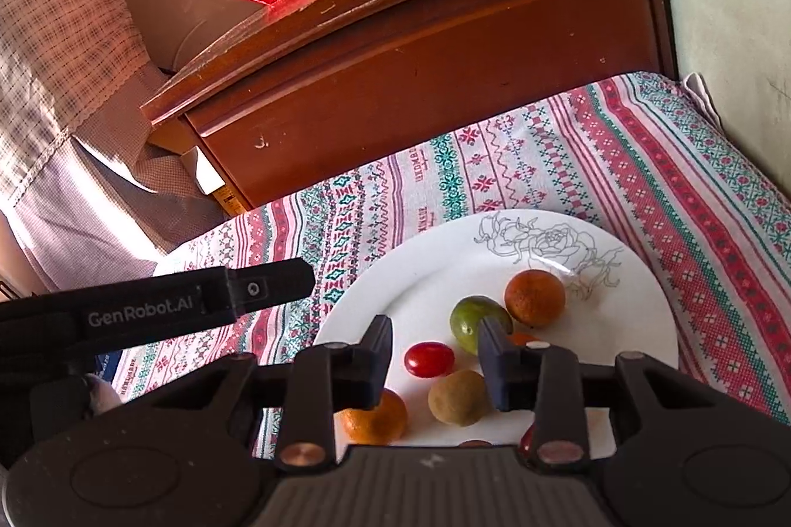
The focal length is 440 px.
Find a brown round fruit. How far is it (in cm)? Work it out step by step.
Location: (536, 299)
Endpoints: (504, 298), (565, 298)
Size in pixels = 565 - 504 = 61 px
Actual size ~ 3.1 cm
Depth = focal length * actual size / size in pixels = 440 * 3.1 / 61 = 22.4 cm
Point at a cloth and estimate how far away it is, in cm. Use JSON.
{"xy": [780, 327], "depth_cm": 15.7}
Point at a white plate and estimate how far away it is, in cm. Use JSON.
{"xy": [617, 306], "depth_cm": 20.8}
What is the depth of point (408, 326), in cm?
25.8
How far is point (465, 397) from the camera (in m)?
0.187
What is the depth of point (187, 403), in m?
0.070
